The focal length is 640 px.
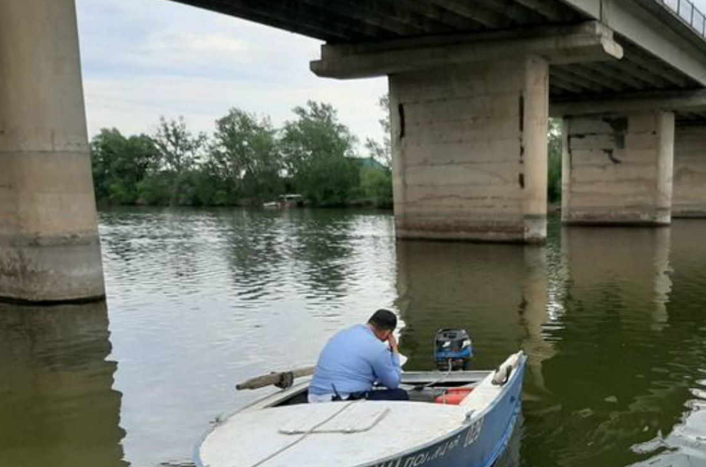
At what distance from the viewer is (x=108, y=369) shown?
8.70 meters

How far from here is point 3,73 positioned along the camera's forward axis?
40.3 ft

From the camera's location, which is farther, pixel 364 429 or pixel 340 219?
pixel 340 219

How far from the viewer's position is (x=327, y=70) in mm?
26467

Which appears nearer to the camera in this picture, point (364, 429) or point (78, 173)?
point (364, 429)

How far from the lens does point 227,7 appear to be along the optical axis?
69.8 feet

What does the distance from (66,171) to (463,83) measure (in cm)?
1607

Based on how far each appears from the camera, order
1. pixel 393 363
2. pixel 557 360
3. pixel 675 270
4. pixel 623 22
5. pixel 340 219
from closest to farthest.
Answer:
pixel 393 363, pixel 557 360, pixel 675 270, pixel 623 22, pixel 340 219

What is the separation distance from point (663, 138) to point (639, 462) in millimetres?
33970

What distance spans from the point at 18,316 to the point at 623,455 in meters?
10.7

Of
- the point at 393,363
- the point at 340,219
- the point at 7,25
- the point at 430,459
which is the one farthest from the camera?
the point at 340,219

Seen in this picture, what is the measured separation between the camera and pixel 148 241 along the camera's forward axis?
2855 cm

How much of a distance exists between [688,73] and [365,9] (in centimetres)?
1772

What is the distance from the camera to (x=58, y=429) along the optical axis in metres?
6.59

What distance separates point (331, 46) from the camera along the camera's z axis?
26273 mm

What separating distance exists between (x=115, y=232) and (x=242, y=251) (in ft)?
47.1

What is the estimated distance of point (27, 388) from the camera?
7.95 metres

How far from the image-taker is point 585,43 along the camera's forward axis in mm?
21551

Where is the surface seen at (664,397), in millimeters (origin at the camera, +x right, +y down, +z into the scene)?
(3484, 1831, 7192)

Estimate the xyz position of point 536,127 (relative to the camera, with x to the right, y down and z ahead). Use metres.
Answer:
(6.62, -3.80, 23.09)

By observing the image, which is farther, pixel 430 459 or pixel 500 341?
pixel 500 341

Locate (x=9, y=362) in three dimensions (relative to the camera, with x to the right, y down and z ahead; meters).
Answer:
(-4.88, 1.82, 9.12)

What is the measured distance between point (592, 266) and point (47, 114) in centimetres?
1440
